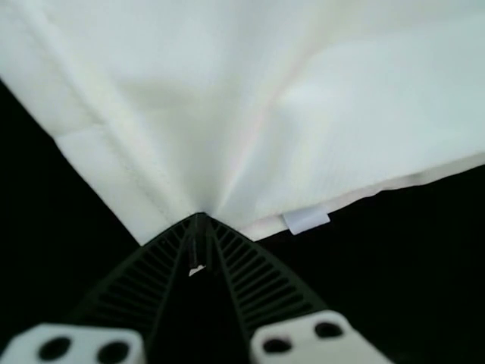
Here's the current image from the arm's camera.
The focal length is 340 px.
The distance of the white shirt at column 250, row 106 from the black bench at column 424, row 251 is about 11 cm.
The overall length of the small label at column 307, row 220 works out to 2 cm.
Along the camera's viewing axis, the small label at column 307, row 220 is 16 cm out.
